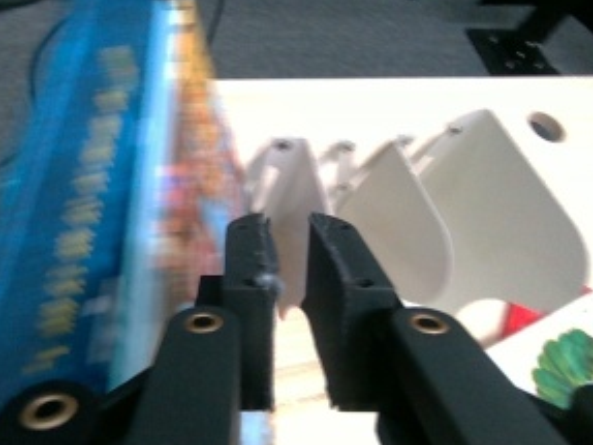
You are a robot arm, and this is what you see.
Estimate how far from the lens the surface at (x=17, y=54) is. Give it in inches.
47.4
Estimate how far from the lens the surface at (x=267, y=183) is. Give it in inches.
12.2
Estimate how far from the lens the surface at (x=478, y=9) is. Give it in inches.
76.9
Estimate how far from the lens the surface at (x=362, y=340) is. Give it in inches.
3.1
Estimate how far from the lens the surface at (x=437, y=13) is. Give it in inches.
73.4
Estimate how far from the lens the surface at (x=587, y=410) is. Give it in inches.
2.3
Would you say the surface at (x=242, y=317) sits under 4.2 in away from the camera? True or false?
true
Estimate, in the real 3D scene, the distance from the surface at (x=242, y=317) to the surface at (x=587, y=410). Give it in inches.
1.9
